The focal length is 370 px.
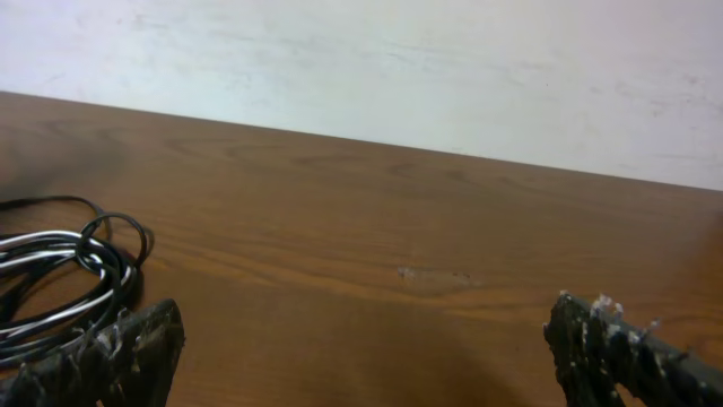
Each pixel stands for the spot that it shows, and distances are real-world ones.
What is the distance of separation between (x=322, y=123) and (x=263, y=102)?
10.2cm

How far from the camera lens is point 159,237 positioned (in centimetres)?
36.2

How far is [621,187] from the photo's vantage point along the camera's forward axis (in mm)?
568

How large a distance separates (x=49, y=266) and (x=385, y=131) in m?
0.458

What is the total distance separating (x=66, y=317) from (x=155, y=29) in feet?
1.549

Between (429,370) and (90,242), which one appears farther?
(90,242)

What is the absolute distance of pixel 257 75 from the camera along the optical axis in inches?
22.79

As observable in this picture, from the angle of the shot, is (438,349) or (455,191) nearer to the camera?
(438,349)

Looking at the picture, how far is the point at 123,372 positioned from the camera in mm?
72

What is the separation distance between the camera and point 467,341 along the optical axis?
293 millimetres

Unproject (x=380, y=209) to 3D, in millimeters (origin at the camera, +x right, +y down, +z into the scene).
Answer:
(27, 10, 445)

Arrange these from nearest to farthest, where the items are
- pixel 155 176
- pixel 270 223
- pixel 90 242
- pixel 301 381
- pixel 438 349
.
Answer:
1. pixel 301 381
2. pixel 438 349
3. pixel 90 242
4. pixel 270 223
5. pixel 155 176

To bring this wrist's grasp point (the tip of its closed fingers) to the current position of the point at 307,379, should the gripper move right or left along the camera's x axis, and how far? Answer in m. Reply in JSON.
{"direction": "left", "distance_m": 0.035}

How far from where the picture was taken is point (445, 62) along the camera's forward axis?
0.539 m

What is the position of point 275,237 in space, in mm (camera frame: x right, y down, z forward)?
(-86, 37, 380)

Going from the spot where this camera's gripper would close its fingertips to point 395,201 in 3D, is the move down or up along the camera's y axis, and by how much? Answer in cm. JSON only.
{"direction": "up", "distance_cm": 3.5}

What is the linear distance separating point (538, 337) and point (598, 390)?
0.829 feet

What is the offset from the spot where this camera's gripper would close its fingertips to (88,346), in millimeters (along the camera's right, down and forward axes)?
(-51, -7, -26)

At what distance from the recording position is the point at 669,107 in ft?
1.759

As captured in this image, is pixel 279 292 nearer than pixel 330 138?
Yes

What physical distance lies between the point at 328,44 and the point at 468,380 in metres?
0.474

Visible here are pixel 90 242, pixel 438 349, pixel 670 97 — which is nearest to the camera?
pixel 438 349

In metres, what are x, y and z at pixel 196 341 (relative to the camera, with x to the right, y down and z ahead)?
(-0.120, 0.104, 0.270)

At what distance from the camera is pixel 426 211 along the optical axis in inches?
17.74

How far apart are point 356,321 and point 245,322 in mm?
88

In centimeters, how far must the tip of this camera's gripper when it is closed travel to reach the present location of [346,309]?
22.3

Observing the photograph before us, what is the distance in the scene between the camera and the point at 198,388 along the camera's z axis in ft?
0.791
